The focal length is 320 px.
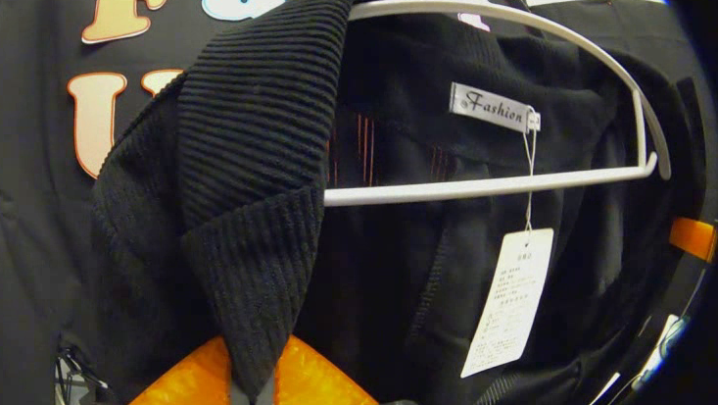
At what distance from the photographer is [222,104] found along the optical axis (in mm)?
87

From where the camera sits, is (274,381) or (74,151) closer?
(274,381)

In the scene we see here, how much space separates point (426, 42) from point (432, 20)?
17 mm

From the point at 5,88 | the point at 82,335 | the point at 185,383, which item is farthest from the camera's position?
the point at 82,335

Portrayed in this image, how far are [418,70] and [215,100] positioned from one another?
0.100 metres

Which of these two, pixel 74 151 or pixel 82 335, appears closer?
pixel 74 151

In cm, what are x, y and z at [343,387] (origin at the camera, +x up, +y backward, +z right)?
(-7.2, -9.2, 0.1)

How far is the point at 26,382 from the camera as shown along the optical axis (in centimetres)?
36.0

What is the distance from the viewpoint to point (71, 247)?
59.9 cm

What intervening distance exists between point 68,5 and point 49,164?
55.2cm

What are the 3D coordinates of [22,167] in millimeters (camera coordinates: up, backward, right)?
(98, -453, -855)

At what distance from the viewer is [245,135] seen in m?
0.086

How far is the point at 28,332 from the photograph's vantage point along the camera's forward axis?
0.432 metres

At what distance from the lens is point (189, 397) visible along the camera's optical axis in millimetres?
71

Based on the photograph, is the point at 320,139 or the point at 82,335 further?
the point at 82,335

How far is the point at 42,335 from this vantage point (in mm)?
482

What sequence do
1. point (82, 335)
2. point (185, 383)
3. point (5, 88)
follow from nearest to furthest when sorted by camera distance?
point (185, 383), point (5, 88), point (82, 335)

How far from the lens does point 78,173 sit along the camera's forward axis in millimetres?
563

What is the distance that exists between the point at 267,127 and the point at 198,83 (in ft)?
0.111

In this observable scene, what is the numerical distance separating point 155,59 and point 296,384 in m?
0.829

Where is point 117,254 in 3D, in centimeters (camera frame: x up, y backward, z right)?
(-2.6, -9.6, -9.4)

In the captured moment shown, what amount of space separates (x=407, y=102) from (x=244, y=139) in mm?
87

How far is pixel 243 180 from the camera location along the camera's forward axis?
0.279 feet
